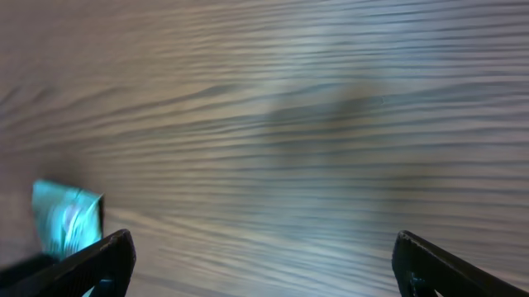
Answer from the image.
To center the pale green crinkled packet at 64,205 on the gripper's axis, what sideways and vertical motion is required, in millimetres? Left by 200 mm, down by 93 mm
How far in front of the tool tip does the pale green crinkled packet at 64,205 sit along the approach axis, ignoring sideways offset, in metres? Roughly 0.146 m
